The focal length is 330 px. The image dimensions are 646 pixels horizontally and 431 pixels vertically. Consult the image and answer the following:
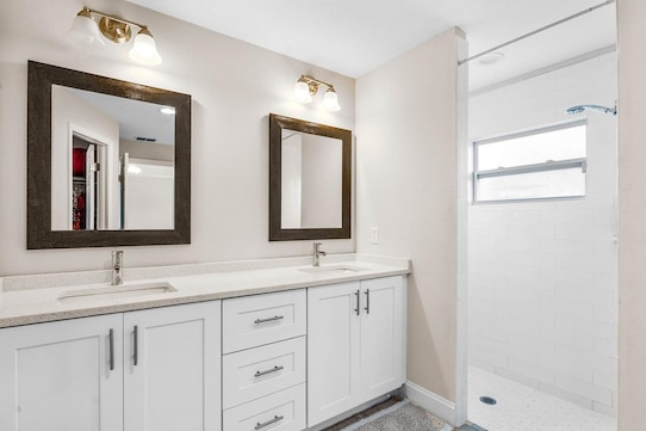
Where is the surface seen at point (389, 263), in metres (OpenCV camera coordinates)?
(0.50, 0.36, 2.49)

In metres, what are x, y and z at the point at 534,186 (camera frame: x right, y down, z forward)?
(1.71, -0.23, 2.70)

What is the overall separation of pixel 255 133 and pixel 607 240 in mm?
2467

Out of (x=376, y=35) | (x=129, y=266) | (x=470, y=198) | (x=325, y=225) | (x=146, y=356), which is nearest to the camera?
(x=146, y=356)

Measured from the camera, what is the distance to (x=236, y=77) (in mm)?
2239

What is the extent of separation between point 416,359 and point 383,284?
0.61 meters

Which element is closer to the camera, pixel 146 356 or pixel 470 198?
pixel 146 356

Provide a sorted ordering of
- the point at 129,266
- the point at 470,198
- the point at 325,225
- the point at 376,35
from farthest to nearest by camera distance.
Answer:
the point at 470,198, the point at 325,225, the point at 376,35, the point at 129,266

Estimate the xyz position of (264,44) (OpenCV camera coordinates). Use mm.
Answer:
(-402, -1160, 2323)

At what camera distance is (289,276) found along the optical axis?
201 centimetres

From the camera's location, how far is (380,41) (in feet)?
7.50

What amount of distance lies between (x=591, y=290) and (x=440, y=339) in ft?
3.71

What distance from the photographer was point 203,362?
1478 mm

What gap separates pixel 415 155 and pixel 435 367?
1425 mm

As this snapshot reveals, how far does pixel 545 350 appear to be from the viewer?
247 centimetres

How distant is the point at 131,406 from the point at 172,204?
1058 millimetres

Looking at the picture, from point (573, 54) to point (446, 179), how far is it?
1344 millimetres

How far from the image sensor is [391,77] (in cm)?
254

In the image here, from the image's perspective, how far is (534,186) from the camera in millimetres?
2697

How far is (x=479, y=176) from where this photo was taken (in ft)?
10.2

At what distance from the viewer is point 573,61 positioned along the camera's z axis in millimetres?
2413

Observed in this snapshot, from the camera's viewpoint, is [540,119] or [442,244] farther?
[540,119]

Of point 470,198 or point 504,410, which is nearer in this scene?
point 504,410
